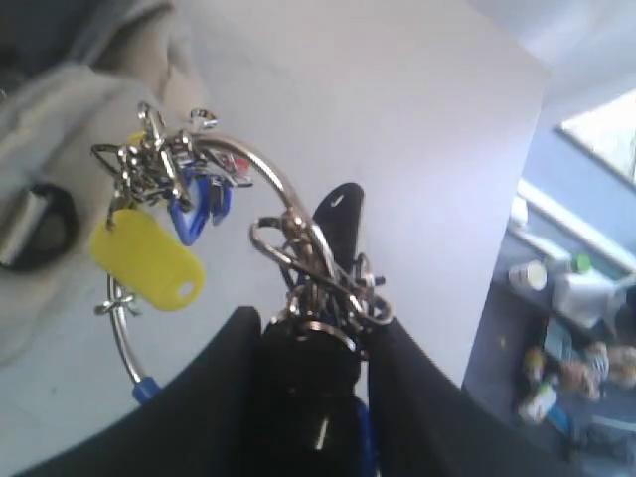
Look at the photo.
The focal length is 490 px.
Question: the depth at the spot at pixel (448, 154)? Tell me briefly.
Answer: 55.8 centimetres or so.

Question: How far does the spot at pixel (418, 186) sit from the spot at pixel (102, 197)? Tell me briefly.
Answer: It comes to 34.4 centimetres.

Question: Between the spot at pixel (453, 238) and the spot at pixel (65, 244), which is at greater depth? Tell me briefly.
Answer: My answer is the spot at pixel (453, 238).

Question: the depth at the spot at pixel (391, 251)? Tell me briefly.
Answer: 49.6 centimetres.

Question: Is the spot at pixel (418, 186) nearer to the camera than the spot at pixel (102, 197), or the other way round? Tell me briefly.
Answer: The spot at pixel (102, 197) is in front.

